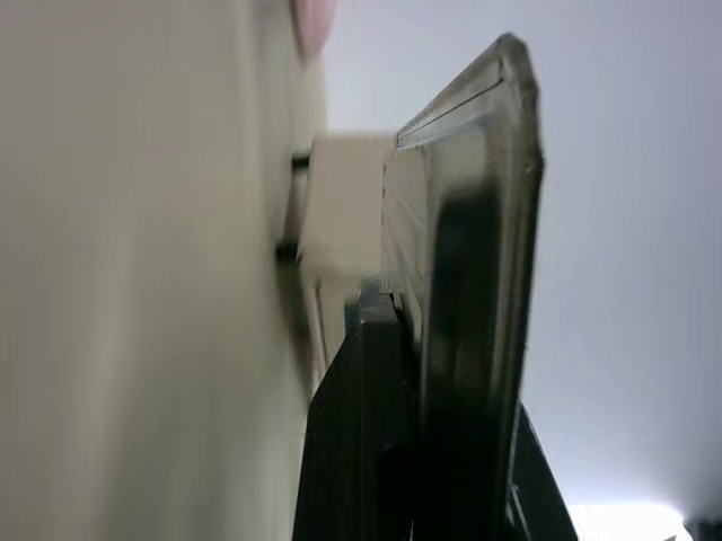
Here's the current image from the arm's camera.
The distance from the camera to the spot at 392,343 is sixty-eight millimetres.
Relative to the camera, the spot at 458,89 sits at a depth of sixty-nine millimetres.
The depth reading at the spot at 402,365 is sixty-five millimetres.
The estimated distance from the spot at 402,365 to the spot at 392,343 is four millimetres.
